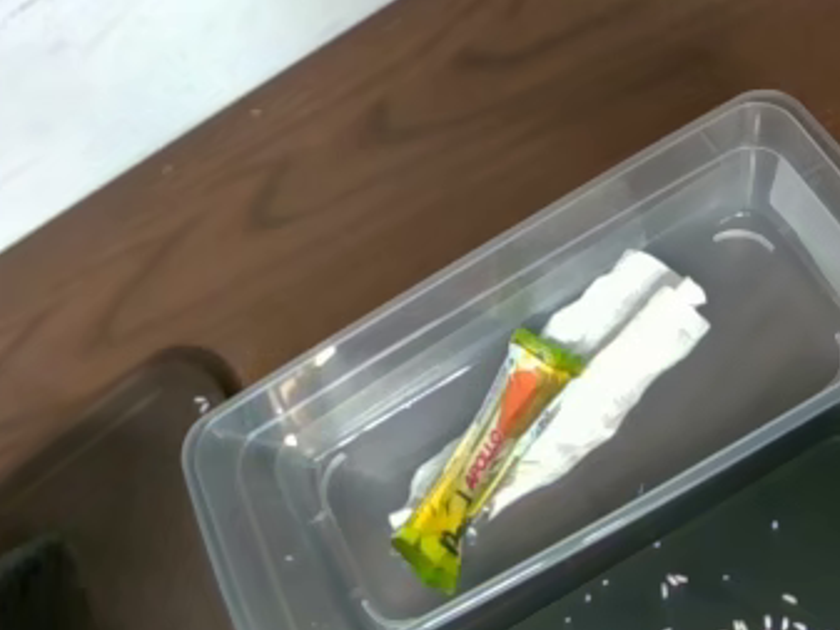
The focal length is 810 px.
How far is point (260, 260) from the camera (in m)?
0.517
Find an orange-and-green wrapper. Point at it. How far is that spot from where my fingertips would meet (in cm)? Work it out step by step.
Where the fingertips would meet: at (472, 611), depth ≈ 9.5 cm
Orange-and-green wrapper: at (539, 369), depth ≈ 42.3 cm
Ahead = object depth − fingertip depth = 42.3 − 9.5 = 32.8 cm
Right of the fingertips ≈ 3.5 cm
Down from the fingertips ≈ -0.6 cm
Total distance = √(ahead² + right² + down²) = √(32.8² + 3.5² + (-0.6)²) = 33.0 cm
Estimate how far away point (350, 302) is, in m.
0.491
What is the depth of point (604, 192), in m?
0.380
